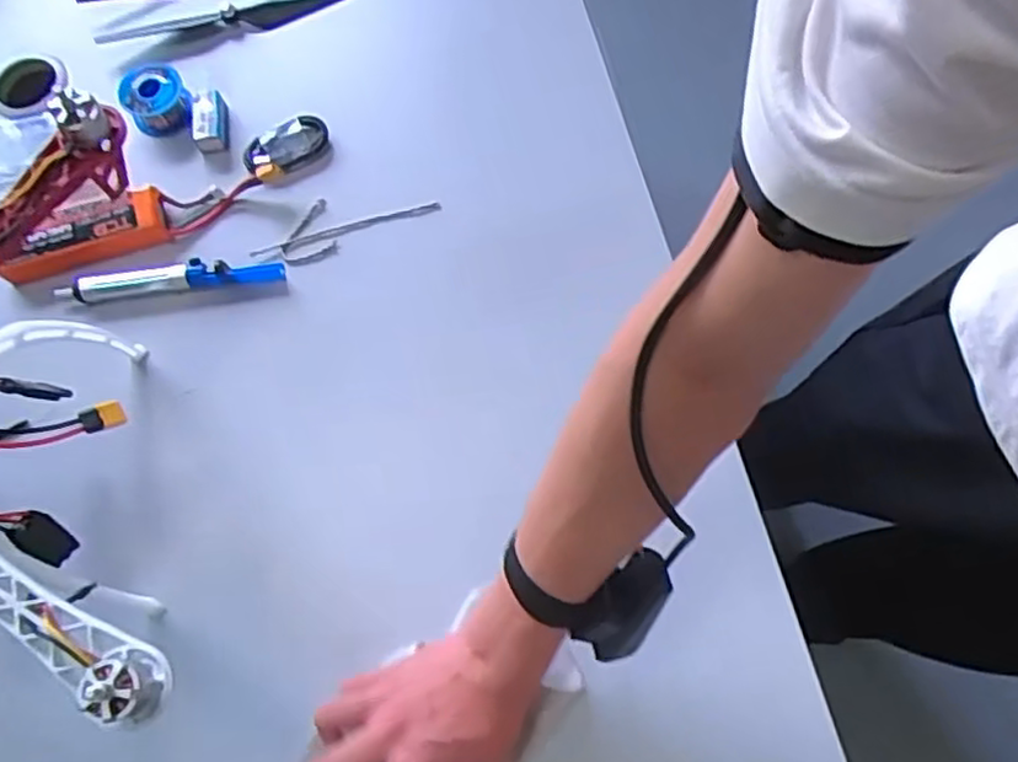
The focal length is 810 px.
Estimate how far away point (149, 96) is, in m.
0.69
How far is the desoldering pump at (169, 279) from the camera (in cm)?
65.8
